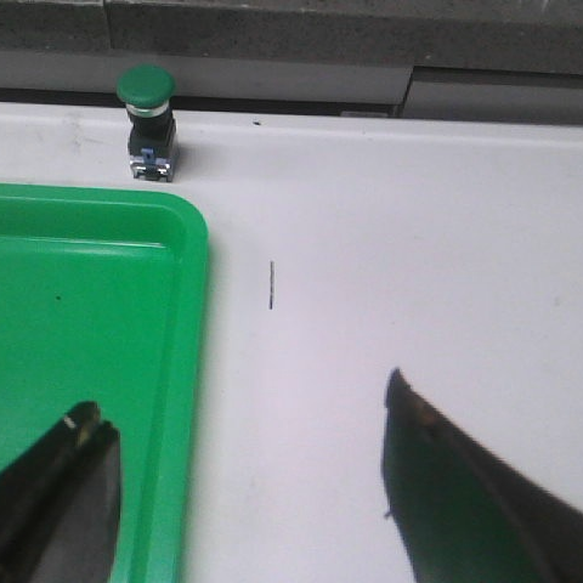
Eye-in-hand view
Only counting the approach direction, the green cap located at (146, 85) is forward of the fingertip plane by 30.8 cm.
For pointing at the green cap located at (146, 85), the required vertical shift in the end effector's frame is up.
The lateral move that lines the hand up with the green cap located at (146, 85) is 6.3 cm left.
